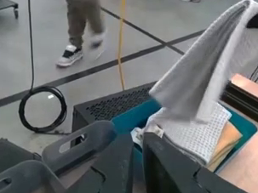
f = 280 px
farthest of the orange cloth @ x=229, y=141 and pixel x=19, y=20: Pixel x=19, y=20.
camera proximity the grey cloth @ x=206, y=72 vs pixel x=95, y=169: Pixel x=95, y=169.
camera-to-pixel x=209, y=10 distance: 4.18 m.
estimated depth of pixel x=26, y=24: 2.71 m.
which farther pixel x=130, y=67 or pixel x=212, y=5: Pixel x=212, y=5.
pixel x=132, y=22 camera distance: 3.28 m.
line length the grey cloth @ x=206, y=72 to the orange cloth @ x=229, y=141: 0.21 m.
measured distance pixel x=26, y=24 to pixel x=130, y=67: 1.19 m.
